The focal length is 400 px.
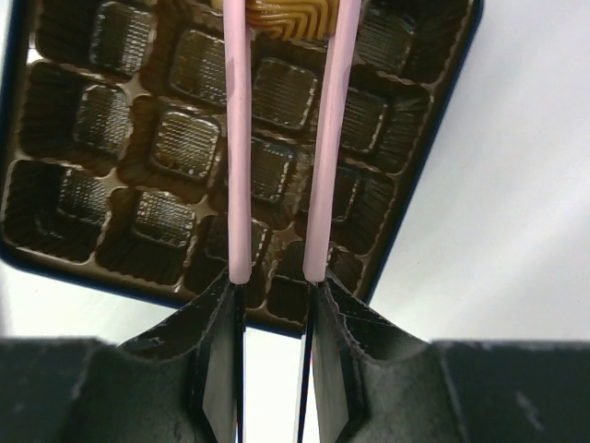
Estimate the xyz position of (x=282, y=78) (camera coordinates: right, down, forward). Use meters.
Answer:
(-0.007, -0.077, 0.217)

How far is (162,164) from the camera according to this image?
22.2 cm

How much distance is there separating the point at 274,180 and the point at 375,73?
8.1 cm

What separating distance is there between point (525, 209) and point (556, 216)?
0.075 feet

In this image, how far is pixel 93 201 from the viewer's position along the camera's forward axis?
0.224m

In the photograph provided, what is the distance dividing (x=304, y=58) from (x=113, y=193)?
11.5 centimetres

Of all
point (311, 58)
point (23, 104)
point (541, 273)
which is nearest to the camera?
point (23, 104)

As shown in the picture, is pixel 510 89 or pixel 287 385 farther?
pixel 287 385

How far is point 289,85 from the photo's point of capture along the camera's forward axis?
0.716 ft

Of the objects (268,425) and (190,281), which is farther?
(268,425)

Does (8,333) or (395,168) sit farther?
(8,333)

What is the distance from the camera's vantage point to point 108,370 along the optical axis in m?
0.035

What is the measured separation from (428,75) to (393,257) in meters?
0.113

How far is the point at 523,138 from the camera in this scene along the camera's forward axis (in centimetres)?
24.7

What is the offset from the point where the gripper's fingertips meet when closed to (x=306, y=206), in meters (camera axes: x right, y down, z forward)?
(0.013, -0.025, 0.051)

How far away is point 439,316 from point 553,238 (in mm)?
90

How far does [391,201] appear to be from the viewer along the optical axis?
192mm

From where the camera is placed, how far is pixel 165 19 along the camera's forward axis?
17.7cm

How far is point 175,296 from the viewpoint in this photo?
0.191 metres

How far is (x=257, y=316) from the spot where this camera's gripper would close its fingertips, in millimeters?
59

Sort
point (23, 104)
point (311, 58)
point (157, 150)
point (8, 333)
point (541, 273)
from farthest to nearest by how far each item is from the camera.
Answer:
point (541, 273) → point (8, 333) → point (157, 150) → point (311, 58) → point (23, 104)

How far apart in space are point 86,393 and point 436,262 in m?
0.255

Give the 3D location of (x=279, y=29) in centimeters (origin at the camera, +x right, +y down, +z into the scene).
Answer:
(-0.5, -5.6, 11.5)

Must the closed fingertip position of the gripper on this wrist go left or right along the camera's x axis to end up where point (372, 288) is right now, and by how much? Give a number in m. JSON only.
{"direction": "right", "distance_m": 0.045}

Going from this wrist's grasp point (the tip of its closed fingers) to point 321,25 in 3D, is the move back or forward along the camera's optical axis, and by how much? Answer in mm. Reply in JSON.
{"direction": "back", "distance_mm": 34}

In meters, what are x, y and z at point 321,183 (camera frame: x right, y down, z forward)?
(0.008, -0.011, 0.119)

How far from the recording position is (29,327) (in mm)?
244
